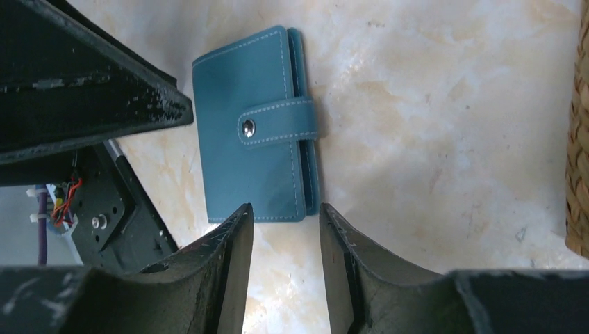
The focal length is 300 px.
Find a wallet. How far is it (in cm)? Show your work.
Pixel: (256, 117)
Endpoints: (247, 38), (267, 220)
Apparent size = sqrt((267 - 247)**2 + (220 - 38)**2) = 183 px
True size ~ 10.2 cm
Depth = focal length * true size / apparent size = 300 * 10.2 / 183 = 16.7 cm
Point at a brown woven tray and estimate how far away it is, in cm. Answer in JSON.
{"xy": [573, 201], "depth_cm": 10.0}
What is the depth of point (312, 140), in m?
0.161
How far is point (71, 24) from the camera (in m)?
0.108
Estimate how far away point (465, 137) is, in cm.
13.0
